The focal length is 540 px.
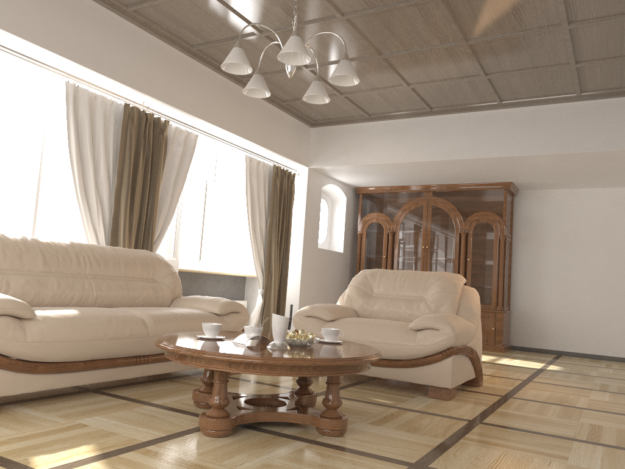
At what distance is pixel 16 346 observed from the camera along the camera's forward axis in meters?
2.56

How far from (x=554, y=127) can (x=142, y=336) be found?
190 inches

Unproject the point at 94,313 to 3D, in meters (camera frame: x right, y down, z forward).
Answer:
(-1.23, 0.44, 3.05)

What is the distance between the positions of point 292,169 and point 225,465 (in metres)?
5.43

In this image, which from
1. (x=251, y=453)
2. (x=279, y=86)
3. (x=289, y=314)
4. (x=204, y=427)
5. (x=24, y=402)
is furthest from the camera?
(x=289, y=314)

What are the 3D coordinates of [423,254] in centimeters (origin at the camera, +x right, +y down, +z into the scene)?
(163, 29, 791)

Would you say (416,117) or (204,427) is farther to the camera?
(416,117)

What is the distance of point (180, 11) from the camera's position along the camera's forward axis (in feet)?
14.8

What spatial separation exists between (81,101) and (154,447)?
10.7 feet

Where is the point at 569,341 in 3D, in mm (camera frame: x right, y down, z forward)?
(3483, 1446, 7346)

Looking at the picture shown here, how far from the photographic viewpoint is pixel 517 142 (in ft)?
19.8

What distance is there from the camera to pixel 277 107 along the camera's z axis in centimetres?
666

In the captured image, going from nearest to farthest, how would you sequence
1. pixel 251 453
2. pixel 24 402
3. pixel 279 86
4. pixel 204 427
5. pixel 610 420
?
pixel 251 453 < pixel 204 427 < pixel 24 402 < pixel 610 420 < pixel 279 86

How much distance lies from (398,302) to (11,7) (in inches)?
141

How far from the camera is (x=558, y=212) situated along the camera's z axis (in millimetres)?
7597

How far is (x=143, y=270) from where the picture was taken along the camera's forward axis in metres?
4.07

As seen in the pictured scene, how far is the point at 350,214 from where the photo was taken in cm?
852

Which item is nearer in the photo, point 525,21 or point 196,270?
point 525,21

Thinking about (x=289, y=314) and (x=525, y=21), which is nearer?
(x=525, y=21)

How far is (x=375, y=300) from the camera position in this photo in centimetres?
452

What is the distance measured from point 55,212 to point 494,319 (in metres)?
5.50

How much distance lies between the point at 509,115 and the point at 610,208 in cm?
235

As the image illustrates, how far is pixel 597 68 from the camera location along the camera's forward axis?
5056 mm
